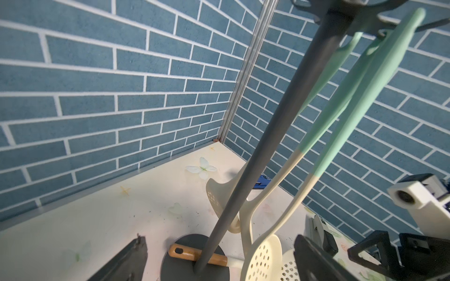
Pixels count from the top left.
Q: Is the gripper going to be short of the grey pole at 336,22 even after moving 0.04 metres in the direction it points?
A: Yes.
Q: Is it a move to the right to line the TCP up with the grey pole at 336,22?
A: Yes.
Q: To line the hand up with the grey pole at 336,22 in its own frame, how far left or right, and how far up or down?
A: Right: 0.081 metres; up: 0.113 metres.
